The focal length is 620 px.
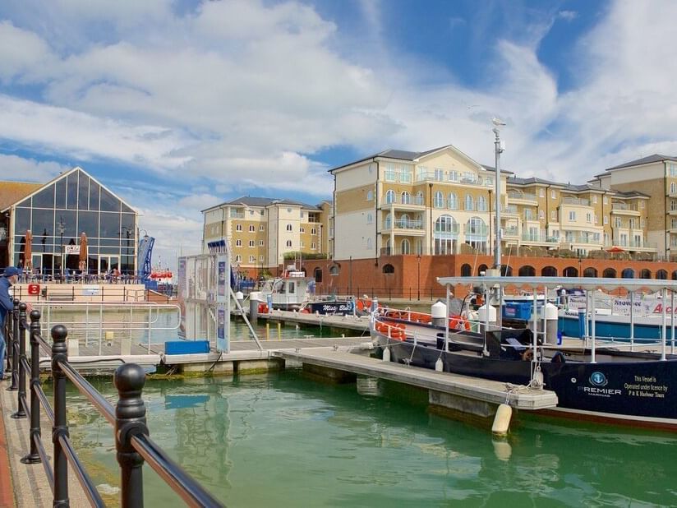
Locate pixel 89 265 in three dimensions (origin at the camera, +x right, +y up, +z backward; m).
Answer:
(-21.29, -0.95, -52.66)

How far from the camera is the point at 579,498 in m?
9.30

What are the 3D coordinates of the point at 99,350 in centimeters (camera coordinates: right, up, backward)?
(-692, -279, -1781)

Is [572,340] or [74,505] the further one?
[572,340]

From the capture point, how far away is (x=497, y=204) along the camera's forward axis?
25484 mm

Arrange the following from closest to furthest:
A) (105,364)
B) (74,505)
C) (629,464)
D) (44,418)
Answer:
(74,505) → (44,418) → (629,464) → (105,364)

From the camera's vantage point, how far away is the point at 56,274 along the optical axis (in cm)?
5125

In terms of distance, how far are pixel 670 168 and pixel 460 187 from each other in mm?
35208

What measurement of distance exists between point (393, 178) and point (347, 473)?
173 feet

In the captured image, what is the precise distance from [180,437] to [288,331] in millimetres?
21286

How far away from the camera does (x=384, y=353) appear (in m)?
17.8

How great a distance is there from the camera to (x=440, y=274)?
5759cm

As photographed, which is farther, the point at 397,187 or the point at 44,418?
the point at 397,187

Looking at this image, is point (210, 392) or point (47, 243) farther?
point (47, 243)

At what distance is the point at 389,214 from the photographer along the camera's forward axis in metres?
60.2

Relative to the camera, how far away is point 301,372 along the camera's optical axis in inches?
770

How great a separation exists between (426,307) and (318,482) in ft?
128

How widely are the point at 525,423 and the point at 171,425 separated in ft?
25.1

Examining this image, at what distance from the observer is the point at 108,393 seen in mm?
16500

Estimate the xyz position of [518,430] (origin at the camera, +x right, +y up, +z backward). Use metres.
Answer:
(3.79, -3.70, -12.95)

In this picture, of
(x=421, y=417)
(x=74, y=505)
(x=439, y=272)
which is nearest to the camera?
(x=74, y=505)

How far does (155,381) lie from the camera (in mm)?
17656

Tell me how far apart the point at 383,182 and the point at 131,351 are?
44541 millimetres
